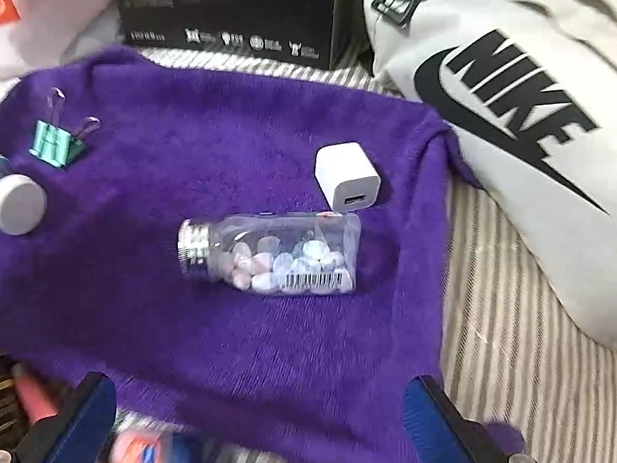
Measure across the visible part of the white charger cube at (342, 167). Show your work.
Physical size ≈ 3.9 cm
Edge pixels: (332, 145), (362, 208)
Size in pixels = √((362 − 332)² + (208 − 145)²) = 70 px
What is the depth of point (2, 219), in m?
0.204
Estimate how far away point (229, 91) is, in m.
0.251
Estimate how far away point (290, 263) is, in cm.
17.8
